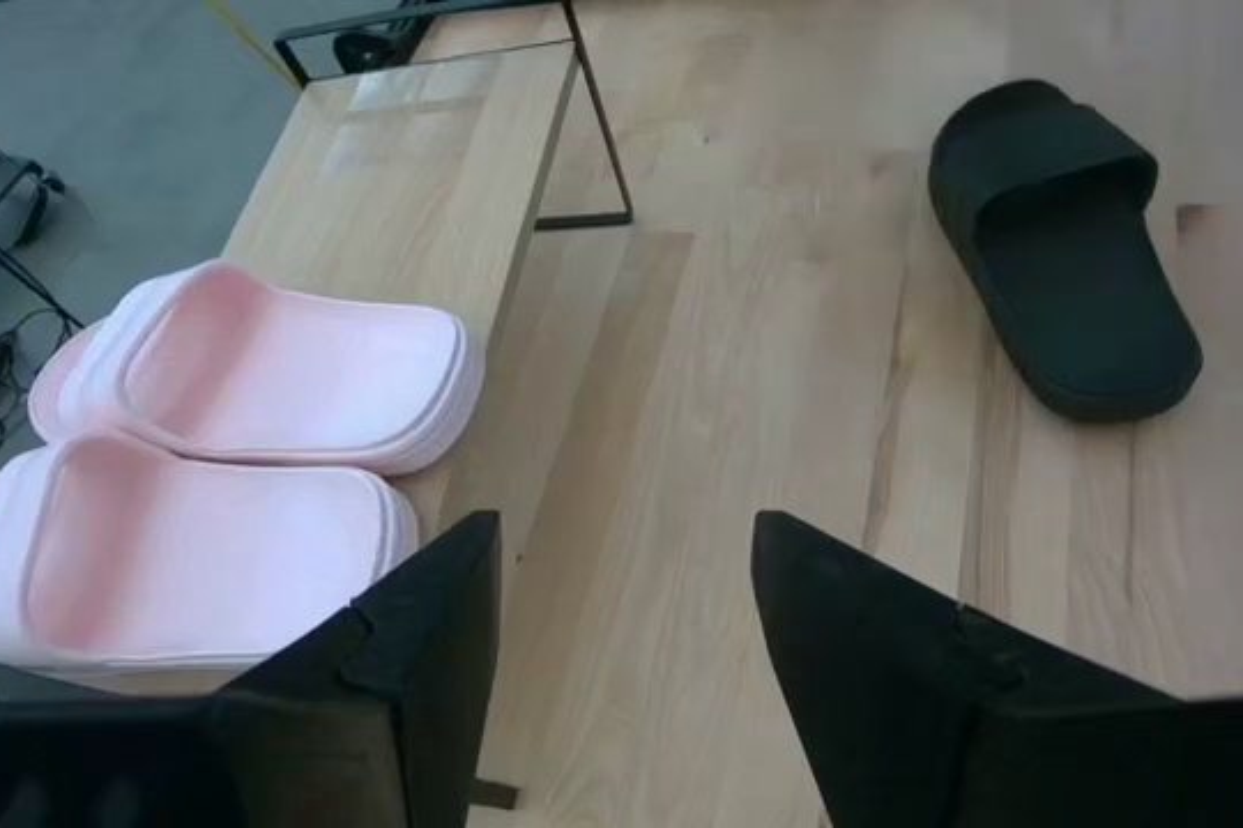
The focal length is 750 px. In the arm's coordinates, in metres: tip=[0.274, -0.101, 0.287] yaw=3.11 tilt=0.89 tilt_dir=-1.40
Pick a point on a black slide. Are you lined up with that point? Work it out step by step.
Black slide: at (1039, 171)
Spot straight below the gripper: (746, 756)
Error right in the image ≈ 0.197 m
Error up in the image ≈ 0.282 m
Image right, in the arm's axes = (cos(yaw), sin(yaw)) = (cos(3.11), sin(3.11)) = (-1.000, 0.032)
Image up, in the arm's axes = (-sin(yaw), cos(yaw)) = (-0.032, -1.000)
Move = error right * image right + error up * image up = 0.197 * (-1.000, 0.032) + 0.282 * (-0.032, -1.000) = (-0.206, -0.276) m
New position = tip + move = (0.274, -0.101) + (-0.206, -0.276) = (0.068, -0.377) m
Distance to move = sqrt((-0.206)^2 + (-0.276)^2) = 0.344 m
Lined up (within 0.02 m)? 0.344 >= 0.02, so no
